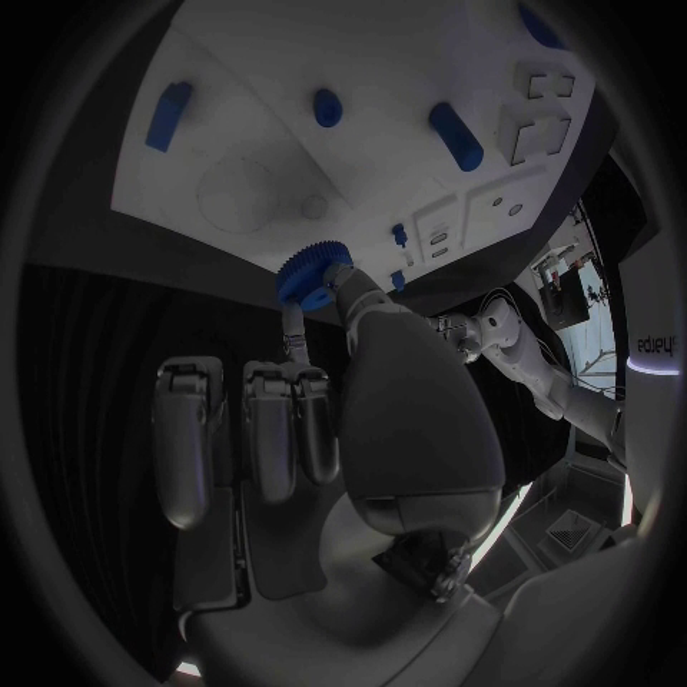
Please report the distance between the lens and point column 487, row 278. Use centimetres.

43.5 cm or so.

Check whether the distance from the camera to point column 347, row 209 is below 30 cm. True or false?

true

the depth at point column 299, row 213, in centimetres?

It's 15.0 cm away.

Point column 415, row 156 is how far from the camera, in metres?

Close to 0.105 m.

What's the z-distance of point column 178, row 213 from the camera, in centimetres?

I'd say 10.3 cm.

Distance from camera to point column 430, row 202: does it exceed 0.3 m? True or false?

false

